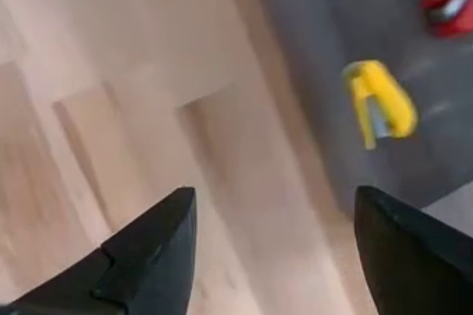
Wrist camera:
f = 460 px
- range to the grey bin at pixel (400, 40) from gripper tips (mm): 151
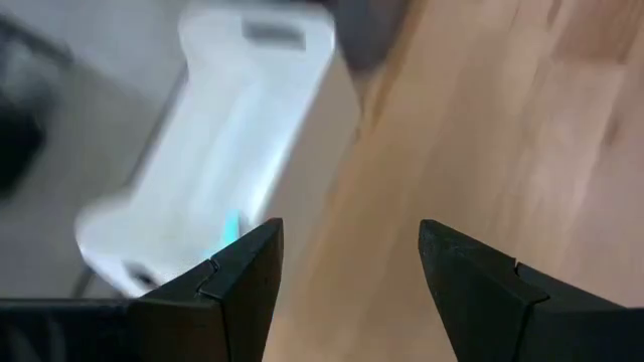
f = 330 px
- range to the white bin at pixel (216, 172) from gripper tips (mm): 209
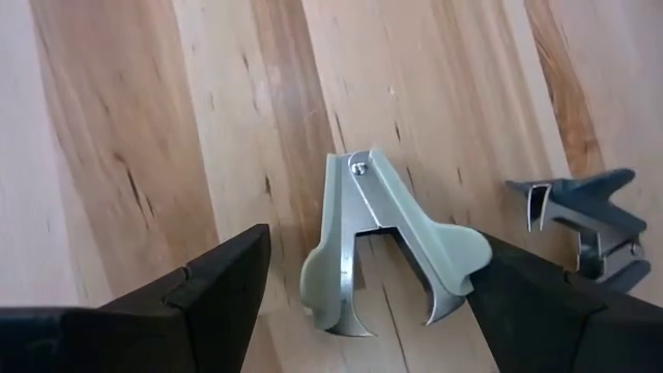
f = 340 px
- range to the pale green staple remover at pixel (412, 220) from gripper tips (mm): 21
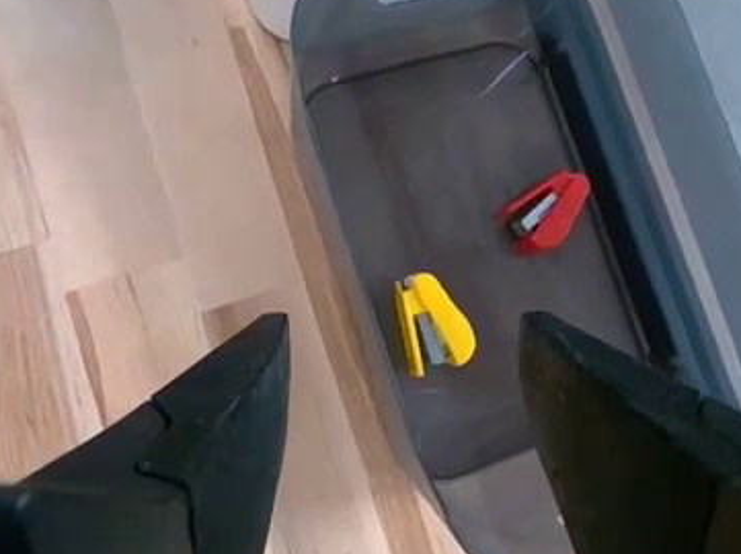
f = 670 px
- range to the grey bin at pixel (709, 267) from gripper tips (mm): 204
